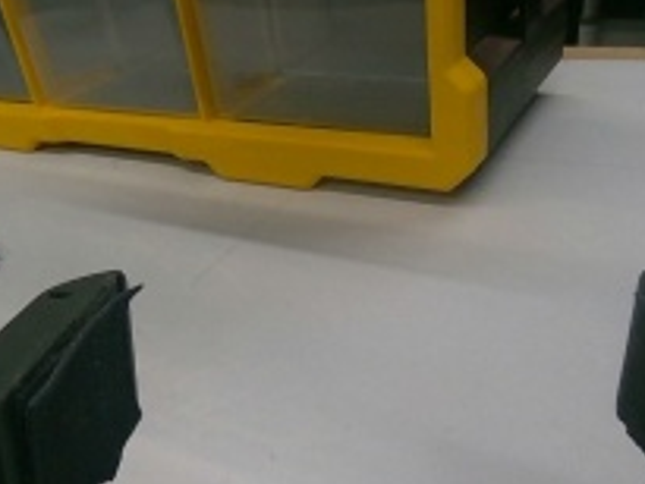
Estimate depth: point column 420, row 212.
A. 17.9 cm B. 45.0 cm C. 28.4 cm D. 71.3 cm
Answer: C
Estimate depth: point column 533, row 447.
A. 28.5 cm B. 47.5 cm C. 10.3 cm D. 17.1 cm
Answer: D
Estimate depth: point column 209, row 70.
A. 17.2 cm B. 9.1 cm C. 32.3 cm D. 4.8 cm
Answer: C
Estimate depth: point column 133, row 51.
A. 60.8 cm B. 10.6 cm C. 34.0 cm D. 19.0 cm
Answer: C
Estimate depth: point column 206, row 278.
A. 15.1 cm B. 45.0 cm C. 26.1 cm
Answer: C
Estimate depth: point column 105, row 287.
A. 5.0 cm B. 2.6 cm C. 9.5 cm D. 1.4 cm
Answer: C
